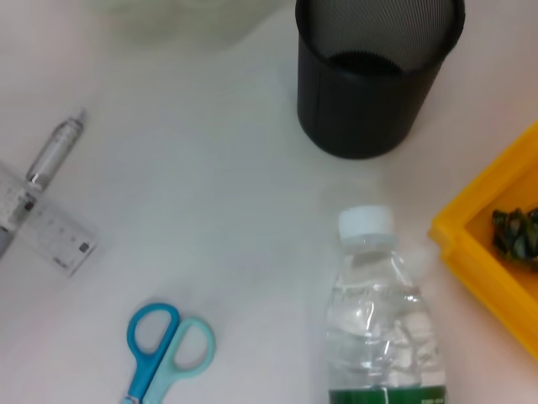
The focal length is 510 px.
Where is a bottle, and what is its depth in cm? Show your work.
Location: (378, 328)
Endpoints: (328, 305), (425, 305)
Size in the image = 425 - 328 = 97 px
Actual size ~ 5.3 cm
Distance from the camera = focal length * actual size / size in the image = 510 * 5.3 / 97 = 27.9 cm
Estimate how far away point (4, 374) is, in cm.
29.9
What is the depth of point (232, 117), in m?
0.347
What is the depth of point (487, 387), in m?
0.288
